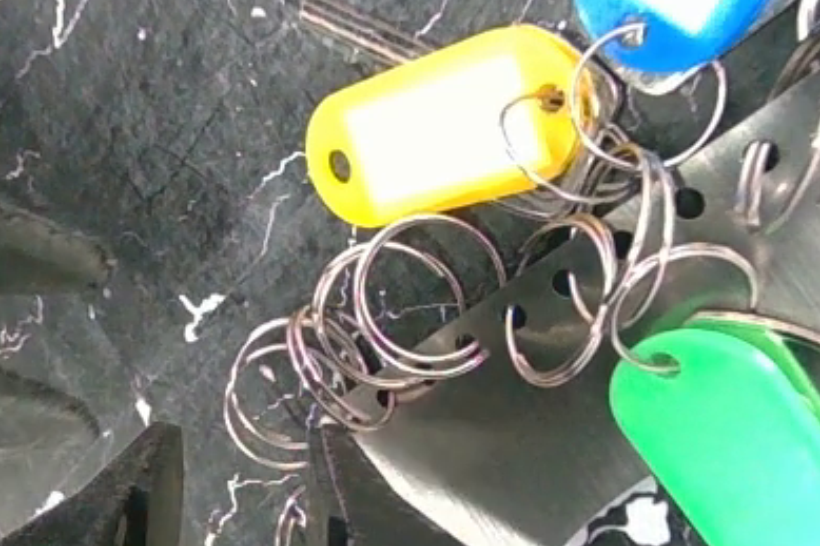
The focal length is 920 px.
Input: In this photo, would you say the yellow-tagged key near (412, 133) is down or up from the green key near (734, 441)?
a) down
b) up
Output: b)
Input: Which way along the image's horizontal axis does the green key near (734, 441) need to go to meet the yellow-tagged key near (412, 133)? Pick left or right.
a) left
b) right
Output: a)
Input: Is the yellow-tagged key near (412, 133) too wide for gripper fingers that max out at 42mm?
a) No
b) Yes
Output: a)
